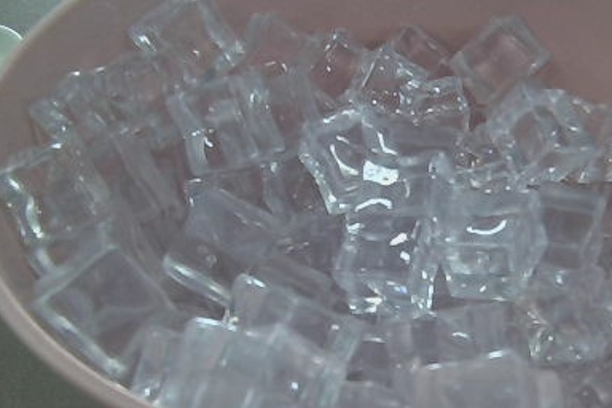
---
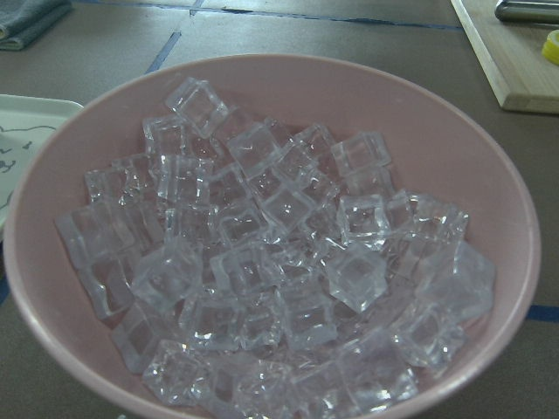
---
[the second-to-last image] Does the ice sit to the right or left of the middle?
Right
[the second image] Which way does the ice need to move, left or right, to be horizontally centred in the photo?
Right
